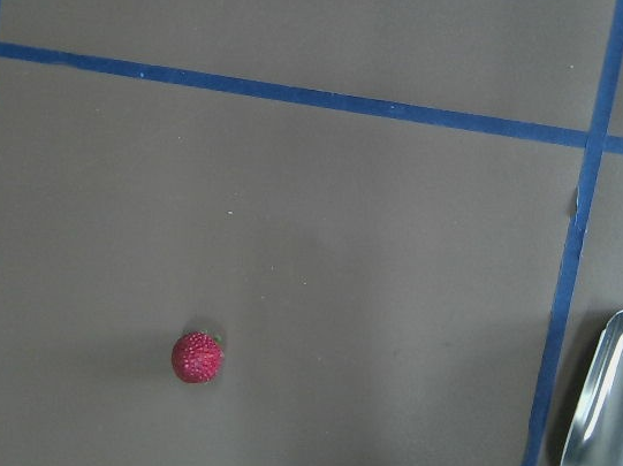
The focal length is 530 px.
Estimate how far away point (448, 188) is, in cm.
32.6
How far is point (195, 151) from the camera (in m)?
0.344
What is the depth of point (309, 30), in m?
0.332
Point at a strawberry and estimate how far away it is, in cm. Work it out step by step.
Pixel: (198, 356)
Edges: (172, 357), (223, 357)
Span in pixels = 223 - 172 = 51 px
Physical span ~ 3.1 cm
Distance from the camera = focal length * physical span / span in pixels = 530 * 3.1 / 51 = 32.2 cm
